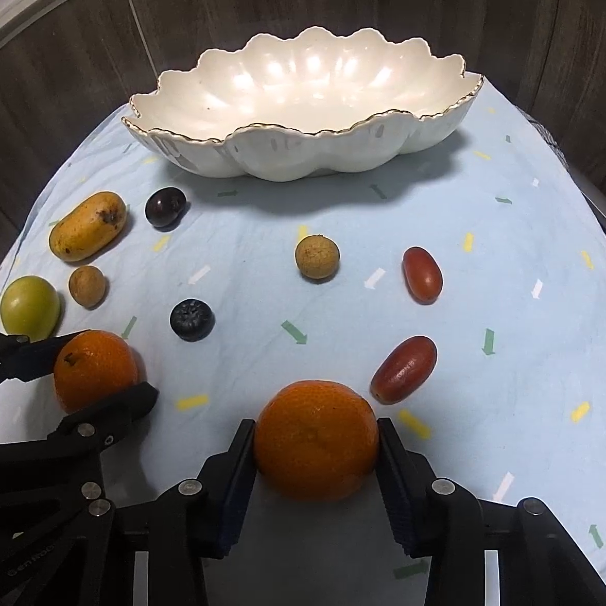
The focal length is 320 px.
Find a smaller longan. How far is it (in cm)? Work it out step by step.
Position in the image: (317, 253)
Opposite edges: (295, 257), (339, 257)
Span in pixels = 339 - 295 = 44 px
True span ~ 2.1 cm
Distance = focal length * true span / span in pixels = 320 * 2.1 / 44 = 15.3 cm
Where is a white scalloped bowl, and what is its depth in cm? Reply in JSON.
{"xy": [274, 108], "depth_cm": 24.0}
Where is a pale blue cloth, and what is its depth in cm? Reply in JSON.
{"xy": [309, 573], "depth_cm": 10.2}
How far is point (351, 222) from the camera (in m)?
0.175
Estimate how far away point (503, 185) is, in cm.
18.2
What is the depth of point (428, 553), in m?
0.061
